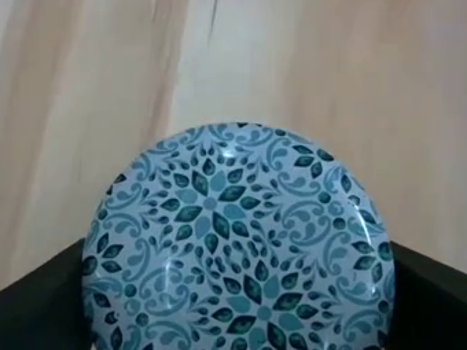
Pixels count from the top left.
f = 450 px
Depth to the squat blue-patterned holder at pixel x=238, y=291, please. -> approx. 8.2 centimetres
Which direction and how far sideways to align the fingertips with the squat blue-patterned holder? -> left 0.3 centimetres
